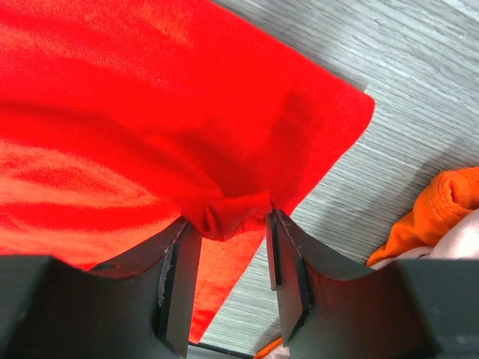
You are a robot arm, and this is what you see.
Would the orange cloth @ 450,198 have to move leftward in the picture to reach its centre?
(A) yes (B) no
A
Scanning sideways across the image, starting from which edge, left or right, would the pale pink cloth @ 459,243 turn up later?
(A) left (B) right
A
